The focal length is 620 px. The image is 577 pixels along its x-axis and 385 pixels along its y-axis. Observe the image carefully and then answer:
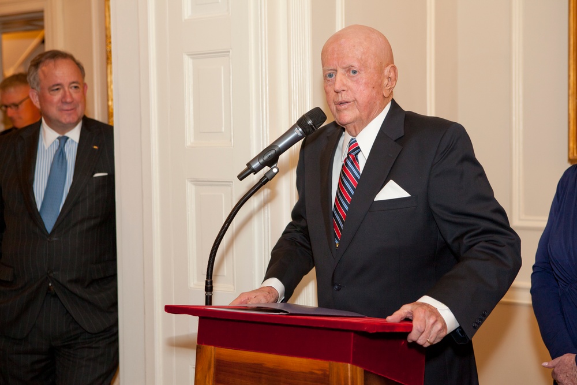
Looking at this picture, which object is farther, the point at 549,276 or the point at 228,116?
the point at 228,116

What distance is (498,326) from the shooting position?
343 cm

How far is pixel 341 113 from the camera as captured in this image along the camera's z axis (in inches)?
76.8

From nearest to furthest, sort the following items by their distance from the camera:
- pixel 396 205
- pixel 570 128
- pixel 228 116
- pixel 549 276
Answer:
pixel 396 205 → pixel 549 276 → pixel 228 116 → pixel 570 128

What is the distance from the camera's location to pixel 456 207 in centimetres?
174

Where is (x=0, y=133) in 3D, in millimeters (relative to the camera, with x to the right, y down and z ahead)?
(-2124, -435, 4590)

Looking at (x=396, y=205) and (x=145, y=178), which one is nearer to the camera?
(x=396, y=205)

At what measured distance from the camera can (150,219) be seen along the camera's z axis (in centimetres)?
282

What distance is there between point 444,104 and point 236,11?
1.45 metres

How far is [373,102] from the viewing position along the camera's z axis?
195cm

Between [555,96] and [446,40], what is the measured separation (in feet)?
2.19

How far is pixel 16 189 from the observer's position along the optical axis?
10.1 feet

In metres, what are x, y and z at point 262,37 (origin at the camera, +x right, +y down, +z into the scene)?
(-0.10, -0.63, 2.53)

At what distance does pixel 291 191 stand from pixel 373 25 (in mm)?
985

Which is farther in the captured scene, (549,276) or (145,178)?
(145,178)

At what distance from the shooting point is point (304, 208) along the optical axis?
2.19 m

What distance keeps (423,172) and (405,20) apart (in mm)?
1738

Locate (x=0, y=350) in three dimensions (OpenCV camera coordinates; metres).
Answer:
(-1.41, 0.77, 3.03)

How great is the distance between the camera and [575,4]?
3059mm

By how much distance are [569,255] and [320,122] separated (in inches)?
40.0

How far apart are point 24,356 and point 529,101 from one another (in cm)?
285

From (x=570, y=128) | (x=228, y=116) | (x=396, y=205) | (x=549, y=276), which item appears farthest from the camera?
(x=570, y=128)

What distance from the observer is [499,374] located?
3418 mm
